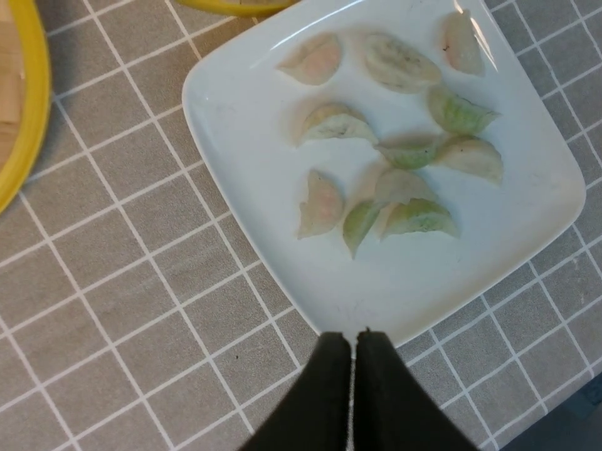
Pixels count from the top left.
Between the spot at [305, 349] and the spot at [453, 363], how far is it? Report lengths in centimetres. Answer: 10.6 centimetres
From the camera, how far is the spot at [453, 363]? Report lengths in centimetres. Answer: 39.4 centimetres
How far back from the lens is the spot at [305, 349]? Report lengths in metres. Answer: 0.388 metres
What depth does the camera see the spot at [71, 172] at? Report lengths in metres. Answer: 0.381 metres
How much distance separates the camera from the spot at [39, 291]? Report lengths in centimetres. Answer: 37.1 centimetres
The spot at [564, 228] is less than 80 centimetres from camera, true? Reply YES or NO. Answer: YES
